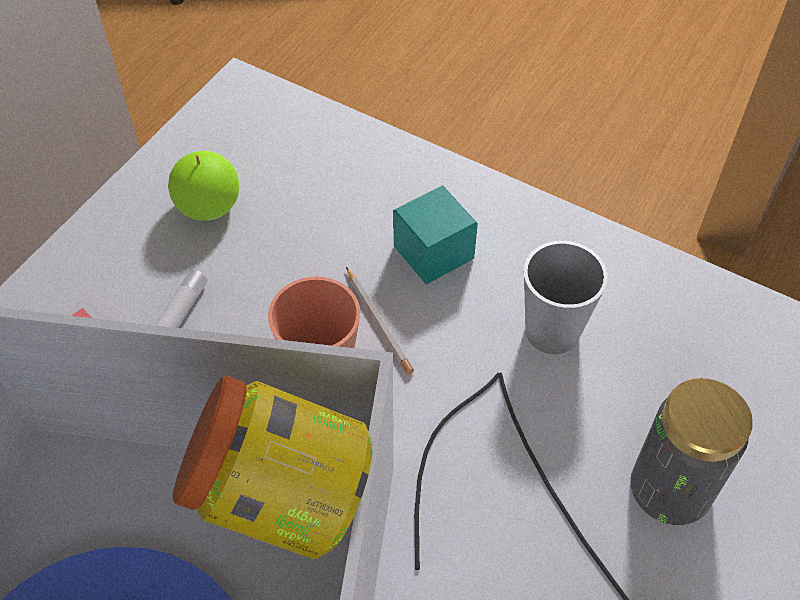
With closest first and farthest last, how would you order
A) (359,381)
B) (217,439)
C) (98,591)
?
(217,439) < (359,381) < (98,591)

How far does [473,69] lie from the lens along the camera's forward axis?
196.8cm

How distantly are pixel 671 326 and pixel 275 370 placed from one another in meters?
0.37

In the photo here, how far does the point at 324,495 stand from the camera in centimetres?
57.2

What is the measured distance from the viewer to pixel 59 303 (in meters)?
0.89

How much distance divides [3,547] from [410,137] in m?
0.52

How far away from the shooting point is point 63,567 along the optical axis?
72.7 cm

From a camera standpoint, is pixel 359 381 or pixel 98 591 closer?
pixel 359 381

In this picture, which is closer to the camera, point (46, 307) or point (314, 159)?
point (46, 307)

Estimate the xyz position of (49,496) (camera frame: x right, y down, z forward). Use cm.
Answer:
(-27.0, 15.1, 78.0)

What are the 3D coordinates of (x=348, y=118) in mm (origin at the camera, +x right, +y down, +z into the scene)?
(-52, -183, 1019)

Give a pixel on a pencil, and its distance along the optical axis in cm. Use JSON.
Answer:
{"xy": [381, 324], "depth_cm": 86.7}

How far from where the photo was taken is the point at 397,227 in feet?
2.93

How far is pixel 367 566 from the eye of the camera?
0.65 m

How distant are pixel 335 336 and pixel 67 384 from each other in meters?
0.22

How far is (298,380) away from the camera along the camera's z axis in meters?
0.69

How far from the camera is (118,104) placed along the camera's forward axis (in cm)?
126.9

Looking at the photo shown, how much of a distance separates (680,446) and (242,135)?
0.54 m
